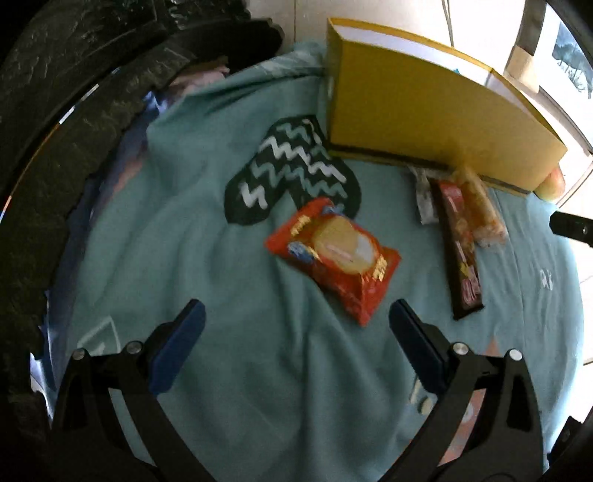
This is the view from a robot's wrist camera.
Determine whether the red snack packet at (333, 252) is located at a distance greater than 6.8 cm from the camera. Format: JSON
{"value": true}
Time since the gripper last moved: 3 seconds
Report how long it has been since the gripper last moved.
The gripper last moved 3 seconds ago.
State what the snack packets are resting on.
A teal cloth.
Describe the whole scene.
Several wrapped snacks lie on a teal cloth, near a yellow box and a dark patterned item with pale zigzag lines. Two dark gripper fingers reach in from the bottom of the view, and a black curved object fills the upper left.
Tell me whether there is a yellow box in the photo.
Yes, there is.
